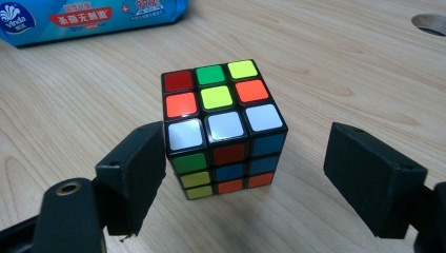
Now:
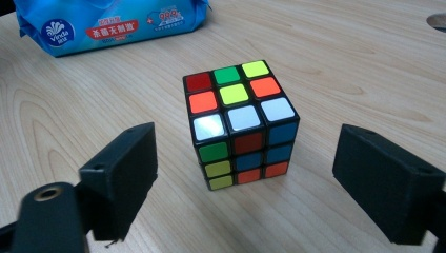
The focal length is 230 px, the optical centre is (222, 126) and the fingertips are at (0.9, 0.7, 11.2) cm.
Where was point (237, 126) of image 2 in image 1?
[217, 135]
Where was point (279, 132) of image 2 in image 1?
[264, 143]
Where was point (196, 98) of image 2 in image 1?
[173, 100]
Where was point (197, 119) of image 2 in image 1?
[173, 125]
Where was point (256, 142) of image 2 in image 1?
[238, 153]
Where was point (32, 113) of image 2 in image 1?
out of view
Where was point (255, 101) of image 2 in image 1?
[239, 107]
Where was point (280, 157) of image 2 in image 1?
[265, 168]
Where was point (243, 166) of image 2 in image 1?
[224, 176]
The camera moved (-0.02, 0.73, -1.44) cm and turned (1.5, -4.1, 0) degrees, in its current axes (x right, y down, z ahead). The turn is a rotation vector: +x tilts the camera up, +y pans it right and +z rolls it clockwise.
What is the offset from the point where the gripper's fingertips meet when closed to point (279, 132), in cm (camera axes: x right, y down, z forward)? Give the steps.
Same point in image 1: (264, 143)
Lens distortion: small
With the camera's turn undone = (264, 143) rotated by (-1.5, 4.1, 0) degrees = (281, 149)
Disparity in y = 149 − 132 = 17 px
Pixels from centre = 149 − 126 = 23 px
Depth = (focal length × move down − pixels from centre × move ahead) / disparity = (230 × 0.73 − 23 × (-1.44)) / 17 = (167.9 − (-33.12)) / 17 = 201.02 / 17 = 11.8 cm
Right of the camera = (x − centre x) × depth / focal length = (279 − 222) × 11.8 / 230 = 2.9 cm
Down from the camera = (y − centre y) × depth / focal length = (132 − 126) × 11.8 / 230 = 0.3 cm
Offset = (right, down, depth) − fingertips = (2.9, 0.3, 11.8) − (0.9, 0.7, 11.2) = (2.0, -0.4, 0.6) cm
Would the fingertips close on that exact spot? maybe
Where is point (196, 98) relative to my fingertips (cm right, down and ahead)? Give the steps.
Same point in image 1: (173, 100)
Lens distortion: small
With the camera's turn undone = (173, 100) rotated by (-1.5, 4.1, 0) degrees = (190, 106)
Disparity in y = 106 − 98 = 8 px, too small to triangulate
Depth ≈ 13.0 cm
Right of the camera = (x − centre x) × depth / focal length = (196 − 222) × 13.0 / 230 = -1.5 cm
Down from the camera = (y − centre y) × depth / focal length = (98 − 126) × 13.0 / 230 = -1.6 cm
Offset = (right, down, depth) − fingertips = (-1.5, -1.6, 13.0) − (0.9, 0.7, 11.2) = (-2.4, -2.3, 1.8) cm
Would the fingertips close on that exact spot? no
